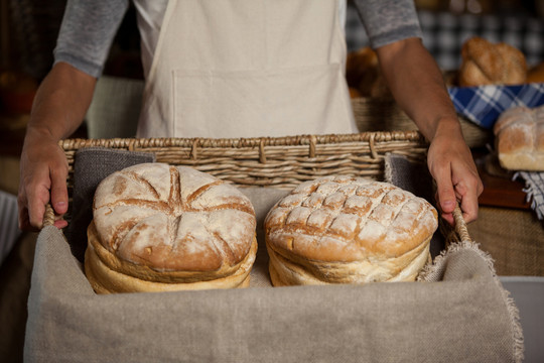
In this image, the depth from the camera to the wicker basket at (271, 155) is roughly 1.26 metres.
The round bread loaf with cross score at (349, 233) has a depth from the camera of 1.04 metres.
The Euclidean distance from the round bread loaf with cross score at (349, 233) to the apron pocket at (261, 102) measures 0.48 metres.
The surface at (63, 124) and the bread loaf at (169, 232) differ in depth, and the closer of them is the bread loaf at (169, 232).
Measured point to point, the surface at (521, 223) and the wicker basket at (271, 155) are 0.56 metres apart.
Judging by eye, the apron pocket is 1.46 metres from the camera.
